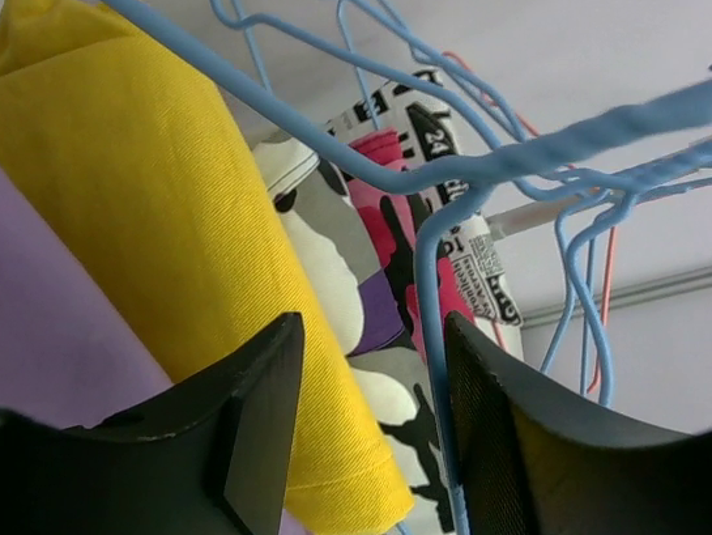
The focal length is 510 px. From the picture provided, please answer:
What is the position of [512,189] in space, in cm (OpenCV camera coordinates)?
(22.4, -11.2, 72.2)

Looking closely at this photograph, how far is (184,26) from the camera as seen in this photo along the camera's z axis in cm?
48.3

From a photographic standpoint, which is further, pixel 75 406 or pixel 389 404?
pixel 389 404

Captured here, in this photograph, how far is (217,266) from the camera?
8.57 inches

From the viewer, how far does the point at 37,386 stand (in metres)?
0.143

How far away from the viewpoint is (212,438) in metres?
0.071

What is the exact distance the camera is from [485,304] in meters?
0.416

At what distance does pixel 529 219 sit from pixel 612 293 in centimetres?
70.7

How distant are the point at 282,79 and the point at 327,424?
0.429 meters

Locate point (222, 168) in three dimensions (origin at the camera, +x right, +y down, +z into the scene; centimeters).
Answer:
(-5.8, -4.3, 22.2)

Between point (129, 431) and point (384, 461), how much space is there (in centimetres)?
17.5

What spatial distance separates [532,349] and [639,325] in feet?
0.744

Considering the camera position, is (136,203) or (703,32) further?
(703,32)

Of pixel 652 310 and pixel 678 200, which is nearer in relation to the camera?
pixel 678 200

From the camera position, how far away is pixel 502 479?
0.080m

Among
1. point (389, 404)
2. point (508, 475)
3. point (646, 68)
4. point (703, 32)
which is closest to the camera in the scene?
point (508, 475)

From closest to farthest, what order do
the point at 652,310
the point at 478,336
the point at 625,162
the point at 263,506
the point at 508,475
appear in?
the point at 508,475 < the point at 263,506 < the point at 478,336 < the point at 625,162 < the point at 652,310

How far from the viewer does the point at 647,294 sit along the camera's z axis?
3.268 feet

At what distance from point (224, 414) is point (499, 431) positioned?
0.044 metres

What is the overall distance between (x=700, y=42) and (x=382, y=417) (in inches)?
19.55

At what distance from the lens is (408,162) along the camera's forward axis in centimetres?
45.1

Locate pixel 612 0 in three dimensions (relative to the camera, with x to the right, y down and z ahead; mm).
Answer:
(236, -246, 457)

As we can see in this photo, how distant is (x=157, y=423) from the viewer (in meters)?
0.072
